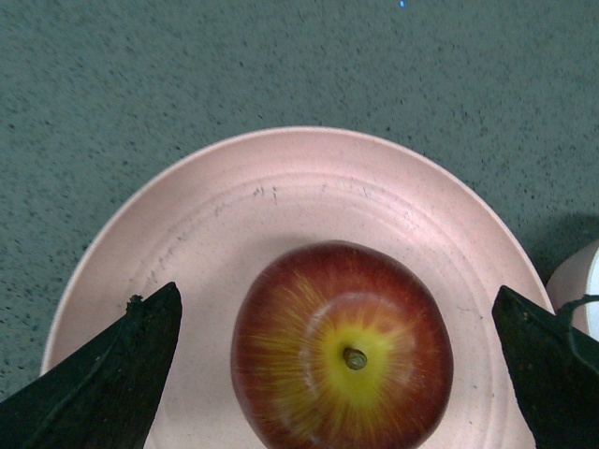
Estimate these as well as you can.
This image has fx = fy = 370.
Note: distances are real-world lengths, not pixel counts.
point column 54, row 70 → point column 501, row 237 length: 0.27 m.
3D distance between point column 350, row 287 and point column 294, row 18: 0.22 m.
point column 491, row 90 z-depth: 0.26 m.
d(point column 464, row 432, point column 40, row 38): 0.32 m.
closer: point column 294, row 18 or point column 350, row 287: Point column 350, row 287.
depth margin point column 40, row 38 over point column 501, row 237: 0.04 m.
